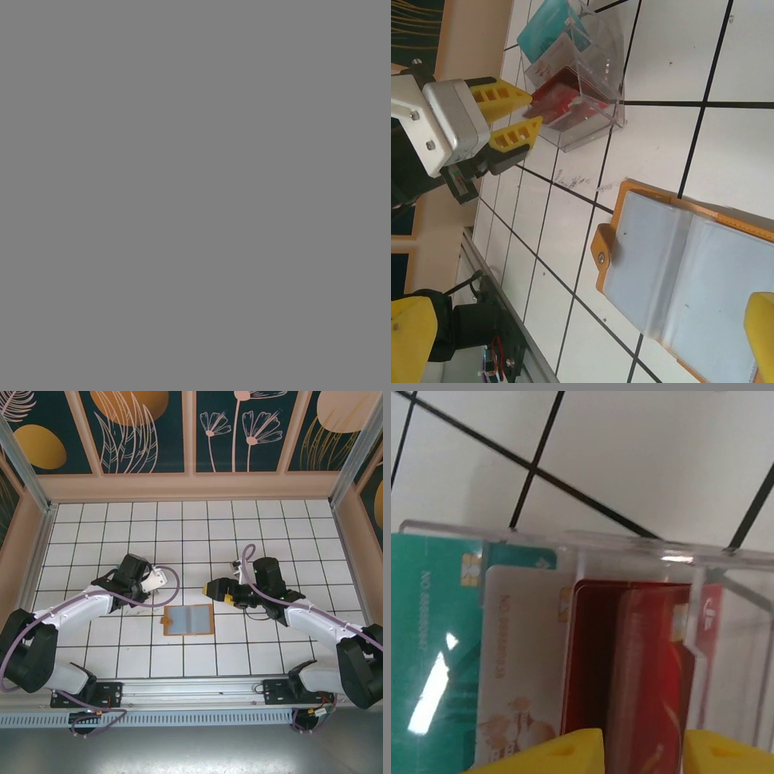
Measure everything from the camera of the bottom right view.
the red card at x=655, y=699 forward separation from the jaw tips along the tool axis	2.5 cm
